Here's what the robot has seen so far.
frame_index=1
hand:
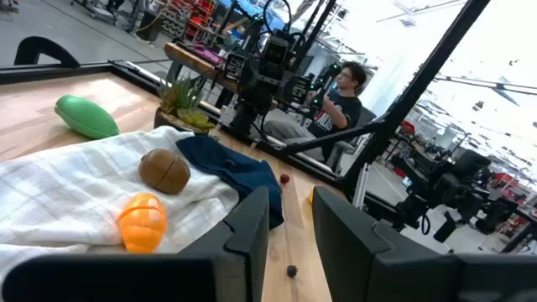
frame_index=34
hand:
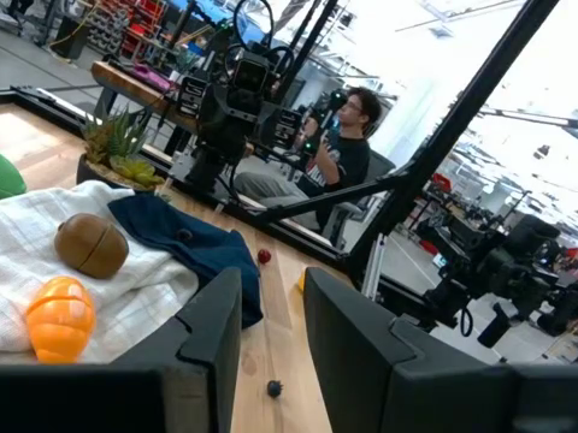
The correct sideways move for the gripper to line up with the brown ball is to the left.
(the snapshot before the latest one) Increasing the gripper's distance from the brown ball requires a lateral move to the right.
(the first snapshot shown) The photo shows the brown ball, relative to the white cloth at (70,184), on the right.
